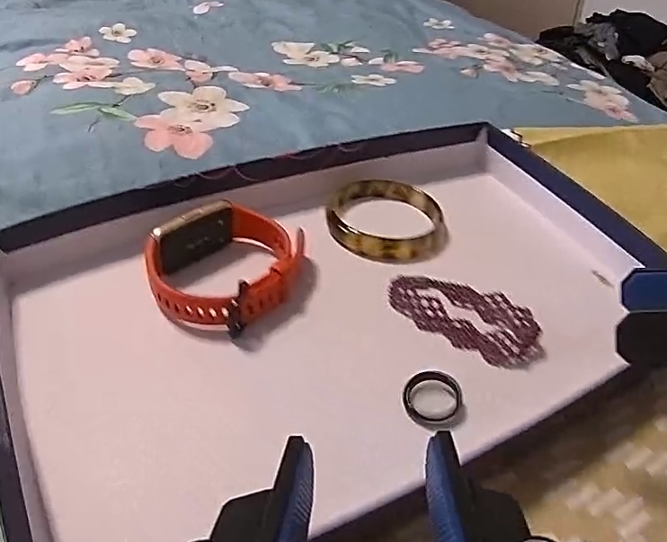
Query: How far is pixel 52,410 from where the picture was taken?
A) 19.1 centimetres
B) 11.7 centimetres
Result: A)
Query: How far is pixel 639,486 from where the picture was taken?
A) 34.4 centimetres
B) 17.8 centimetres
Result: B)
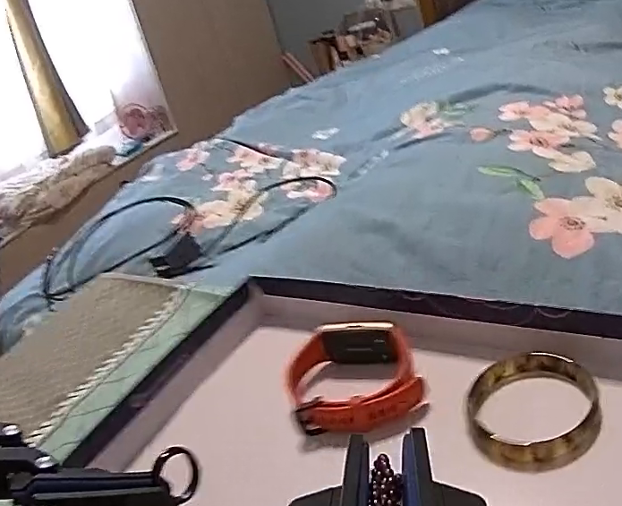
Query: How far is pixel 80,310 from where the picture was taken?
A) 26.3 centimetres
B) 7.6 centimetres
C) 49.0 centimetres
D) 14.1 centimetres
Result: C)
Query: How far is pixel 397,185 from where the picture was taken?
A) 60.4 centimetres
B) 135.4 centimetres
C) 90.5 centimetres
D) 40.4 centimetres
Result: A)
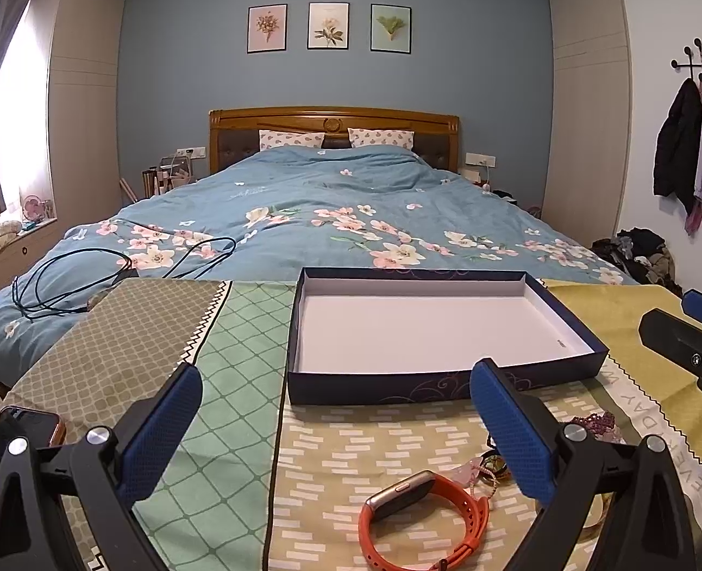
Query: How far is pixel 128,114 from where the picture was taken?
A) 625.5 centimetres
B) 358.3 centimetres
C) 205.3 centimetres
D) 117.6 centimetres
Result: C)
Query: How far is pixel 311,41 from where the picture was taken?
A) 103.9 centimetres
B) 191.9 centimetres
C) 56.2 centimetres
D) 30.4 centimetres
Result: B)
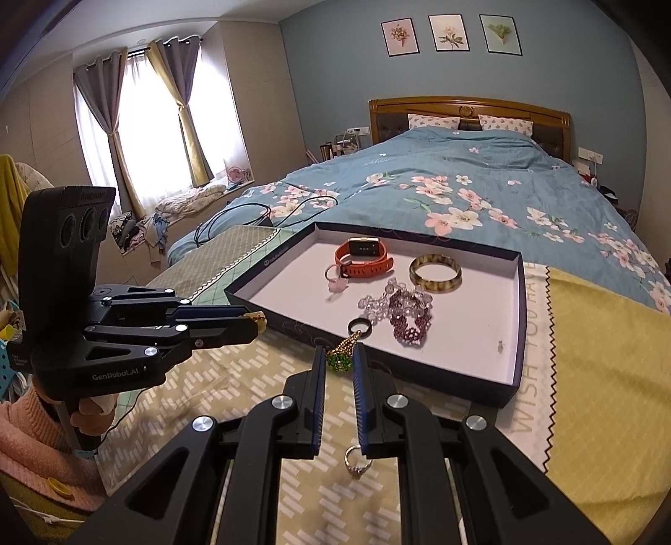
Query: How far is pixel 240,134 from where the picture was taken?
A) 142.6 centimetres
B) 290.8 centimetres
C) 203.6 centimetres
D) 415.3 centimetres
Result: C)
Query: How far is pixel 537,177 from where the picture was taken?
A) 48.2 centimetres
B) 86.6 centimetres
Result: B)
